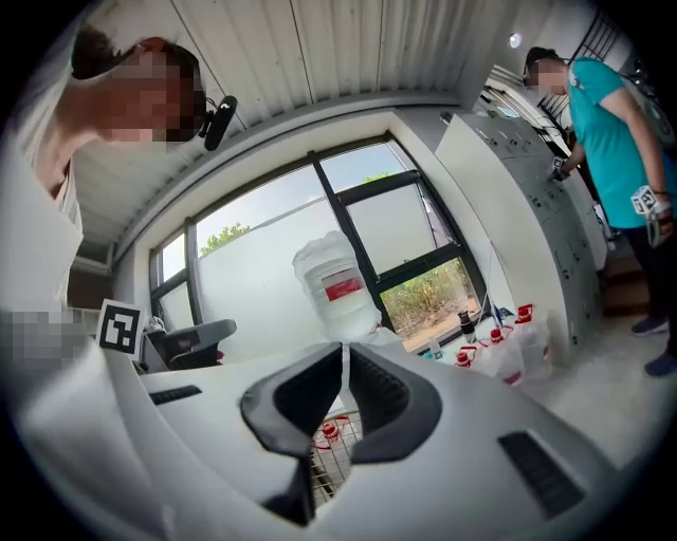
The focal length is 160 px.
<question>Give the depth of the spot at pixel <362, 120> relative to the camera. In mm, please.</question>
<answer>1260 mm from the camera.</answer>
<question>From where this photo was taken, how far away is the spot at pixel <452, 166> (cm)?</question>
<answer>About 95.0 cm from the camera.</answer>
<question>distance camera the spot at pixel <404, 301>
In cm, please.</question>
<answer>Around 127.5 cm.</answer>
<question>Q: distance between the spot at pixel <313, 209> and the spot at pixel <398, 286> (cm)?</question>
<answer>The distance is about 101.6 cm.</answer>
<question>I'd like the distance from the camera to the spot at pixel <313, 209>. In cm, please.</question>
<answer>The depth is 140.4 cm.</answer>
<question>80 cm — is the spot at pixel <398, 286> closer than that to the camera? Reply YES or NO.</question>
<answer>NO</answer>
